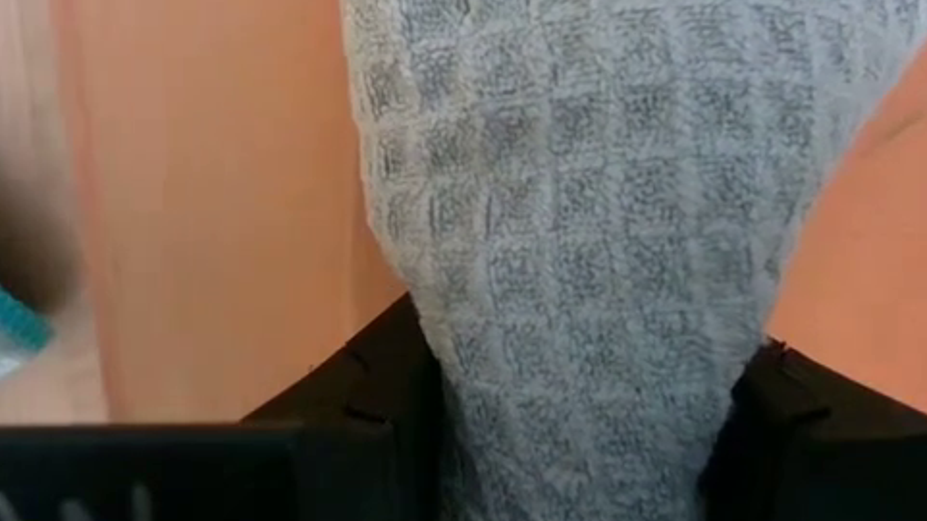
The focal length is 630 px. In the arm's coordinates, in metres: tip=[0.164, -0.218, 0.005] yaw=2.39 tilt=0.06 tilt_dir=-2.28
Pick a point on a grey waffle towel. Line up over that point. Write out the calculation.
Grey waffle towel: at (644, 10)
Where the gripper would land: (533, 303)
Gap right in the picture ≈ 0.012 m
Gap up in the picture ≈ 0.049 m
Picture right, in the arm's axes = (cos(yaw), sin(yaw)) = (cos(2.39), sin(2.39)) = (-0.731, 0.683)
Picture up, in the arm's axes = (-sin(yaw), cos(yaw)) = (-0.683, -0.731)
Move = gap right × picture right + gap up × picture up = 0.012 × (-0.731, 0.683) + 0.049 × (-0.683, -0.731) = (-0.042, -0.028) m
New position = tip + move = (0.164, -0.218) + (-0.042, -0.028) = (0.122, -0.246) m
Length of the move = √((-0.042)² + (-0.028)²) = 0.050 m
Lined up before the move (within 0.02 m)? 0.050 ≥ 0.02, so no
